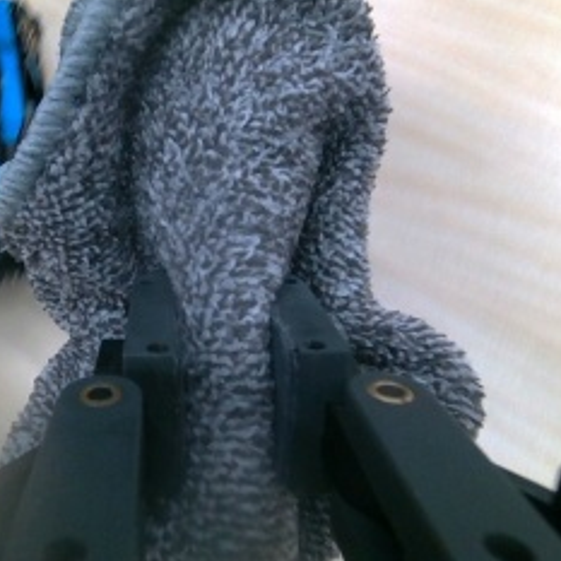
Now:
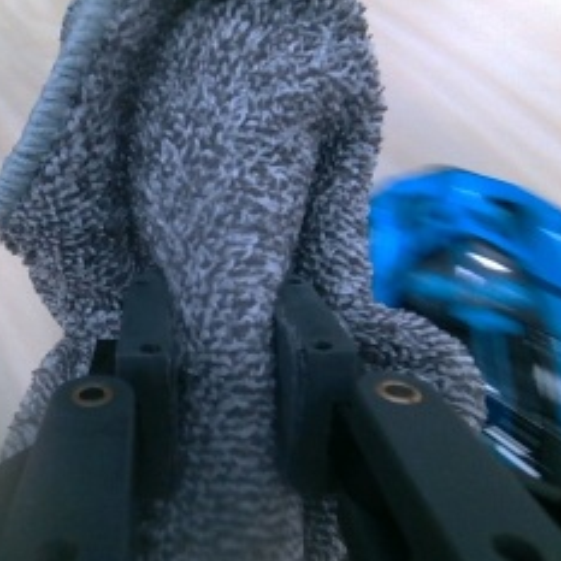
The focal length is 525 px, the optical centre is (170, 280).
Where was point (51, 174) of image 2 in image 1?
moved
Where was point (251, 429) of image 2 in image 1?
moved
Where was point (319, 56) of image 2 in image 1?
moved
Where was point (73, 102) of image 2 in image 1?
moved
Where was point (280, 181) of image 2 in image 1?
moved
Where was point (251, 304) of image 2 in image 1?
moved
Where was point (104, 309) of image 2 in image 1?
moved
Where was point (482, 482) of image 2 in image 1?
on the gripper
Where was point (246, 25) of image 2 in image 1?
moved
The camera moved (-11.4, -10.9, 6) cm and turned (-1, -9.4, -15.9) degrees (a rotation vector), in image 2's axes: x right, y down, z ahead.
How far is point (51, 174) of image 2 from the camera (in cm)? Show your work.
Same point in image 1: it moved, so can't triangulate
Depth by eye ≈ 9.4 cm
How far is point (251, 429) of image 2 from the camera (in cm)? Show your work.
Same point in image 1: it moved, so can't triangulate
Depth by eye ≈ 7.6 cm
